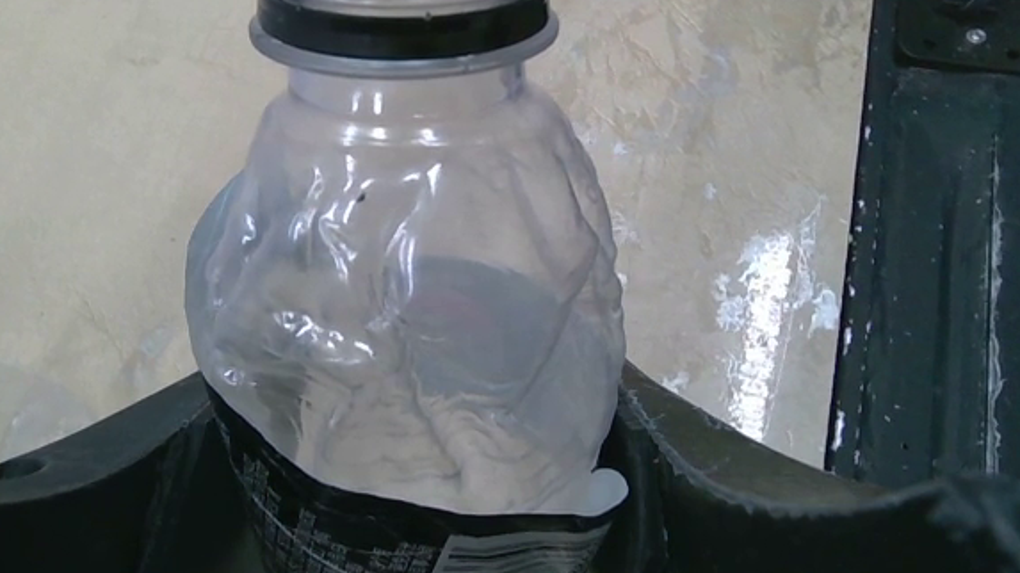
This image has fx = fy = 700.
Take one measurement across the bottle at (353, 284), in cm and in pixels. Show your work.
Actual size: about 5.2 cm
Edges: (187, 286), (618, 282)
Size in the image = sqrt((618 - 187)^2 + (286 - 282)^2) = 431 px
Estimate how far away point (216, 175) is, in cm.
41.3
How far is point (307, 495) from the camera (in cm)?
7.8
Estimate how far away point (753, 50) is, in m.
0.396
